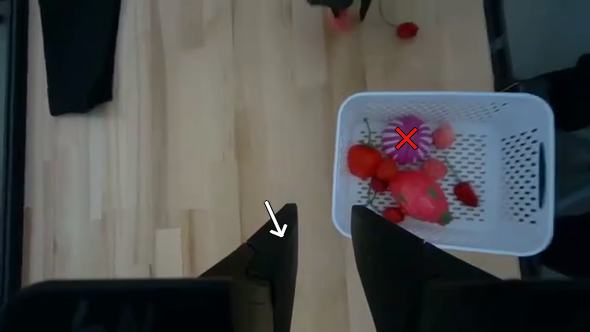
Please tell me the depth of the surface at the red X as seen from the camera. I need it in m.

0.336 metres

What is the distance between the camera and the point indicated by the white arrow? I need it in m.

0.080 metres

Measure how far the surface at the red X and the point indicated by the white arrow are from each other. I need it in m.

0.290 metres

